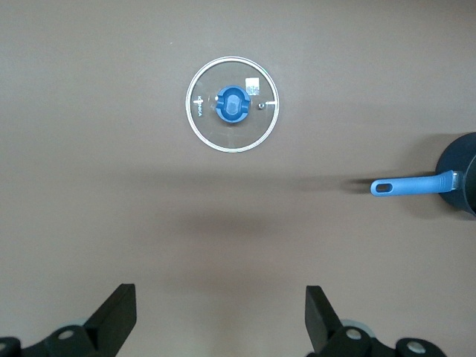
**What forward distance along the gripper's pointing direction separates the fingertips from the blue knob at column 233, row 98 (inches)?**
13.3 inches.

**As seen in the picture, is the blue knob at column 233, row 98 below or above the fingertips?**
Above.

